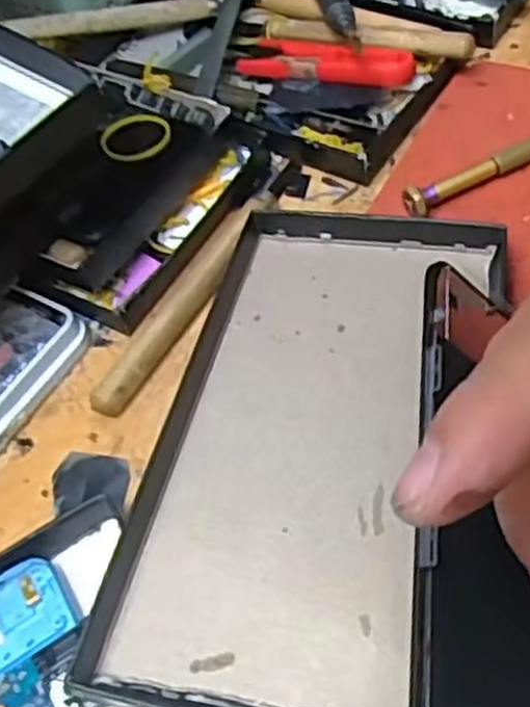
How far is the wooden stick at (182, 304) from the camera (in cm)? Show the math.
Endpoints: (269, 191), (97, 413)
True size ≈ 10.4 cm
Apparent size = √((269 - 97)² + (413 - 191)²) = 281 px
Focal length ≈ 810 px
Depth = focal length × true size / apparent size = 810 × 10.4 / 281 = 30.0 cm
